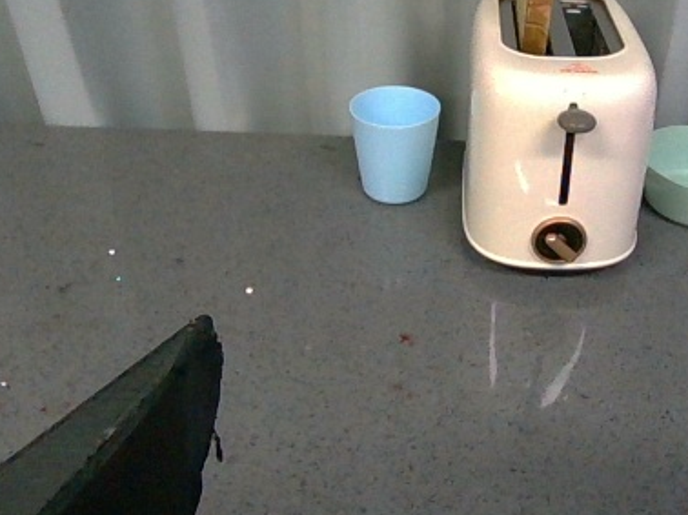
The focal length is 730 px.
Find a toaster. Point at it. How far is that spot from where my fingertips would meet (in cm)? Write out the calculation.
Where the fingertips would meet: pixel (516, 344), depth ≈ 10.2 cm
Toaster: pixel (565, 117), depth ≈ 47.2 cm
Forward = object depth - fingertip depth = 47.2 - 10.2 = 37.0 cm
Right of the fingertips ≈ 6.4 cm
Down from the fingertips ≈ -6.9 cm
Distance = sqrt(forward^2 + right^2 + down^2) = sqrt(37.0^2 + 6.4^2 + (-6.9)^2) = 38.2 cm
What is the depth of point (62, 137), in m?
0.731
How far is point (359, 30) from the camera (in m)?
0.672
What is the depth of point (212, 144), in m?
0.733
